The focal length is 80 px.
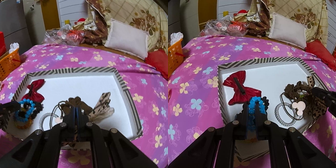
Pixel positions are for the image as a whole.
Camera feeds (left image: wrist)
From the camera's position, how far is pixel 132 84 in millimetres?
252

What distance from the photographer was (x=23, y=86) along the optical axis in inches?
8.68

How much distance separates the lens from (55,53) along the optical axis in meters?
0.466

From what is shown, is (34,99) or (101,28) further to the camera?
(101,28)

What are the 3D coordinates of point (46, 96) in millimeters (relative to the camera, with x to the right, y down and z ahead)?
(-112, 37, 213)

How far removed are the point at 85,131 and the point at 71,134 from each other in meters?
0.015

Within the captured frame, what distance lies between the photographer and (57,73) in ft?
0.856

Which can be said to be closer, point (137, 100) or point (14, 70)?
point (137, 100)

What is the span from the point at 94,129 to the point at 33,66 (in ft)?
1.431

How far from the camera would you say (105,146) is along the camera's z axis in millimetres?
46

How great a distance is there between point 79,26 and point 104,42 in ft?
1.129

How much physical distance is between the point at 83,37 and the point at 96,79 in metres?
0.603

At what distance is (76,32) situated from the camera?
0.679m

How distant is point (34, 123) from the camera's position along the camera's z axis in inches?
5.94

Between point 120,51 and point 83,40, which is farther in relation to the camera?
point 83,40

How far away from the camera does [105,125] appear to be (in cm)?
15.7

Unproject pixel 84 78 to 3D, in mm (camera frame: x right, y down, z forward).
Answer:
(1, -18, 266)

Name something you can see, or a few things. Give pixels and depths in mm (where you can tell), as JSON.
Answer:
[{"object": "amber bracelet", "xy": [23, 124]}, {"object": "blue bead bracelet", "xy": [28, 112]}, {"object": "red bow clip", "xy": [35, 90], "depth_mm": 218}, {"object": "orange basket", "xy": [2, 67]}]
